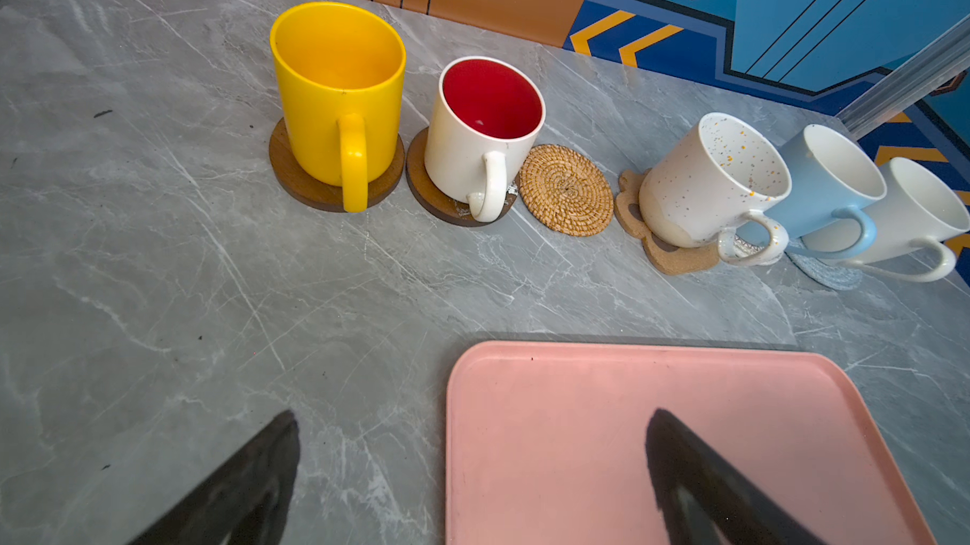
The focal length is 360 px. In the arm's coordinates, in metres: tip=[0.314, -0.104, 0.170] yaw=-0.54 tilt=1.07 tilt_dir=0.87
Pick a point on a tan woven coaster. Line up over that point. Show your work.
Tan woven coaster: pixel (565, 189)
Going straight down, the gripper lands at: (399, 464)
Gap right in the image: about 0.143 m
Gap up in the image: about 0.223 m
Image right, in the arm's axes = (cos(yaw), sin(yaw)) = (cos(-0.54), sin(-0.54)) = (0.858, -0.514)
Image up, in the arm's axes = (-sin(yaw), cos(yaw)) = (0.514, 0.858)
Move = gap right * image right + gap up * image up = 0.143 * (0.858, -0.514) + 0.223 * (0.514, 0.858) = (0.237, 0.118) m
New position = tip + move = (0.314, -0.104) + (0.237, 0.118) = (0.551, 0.014) m
Length of the move = sqrt(0.237^2 + 0.118^2) = 0.265 m
Lined up before moving (within 0.02 m)? 0.265 >= 0.02, so no
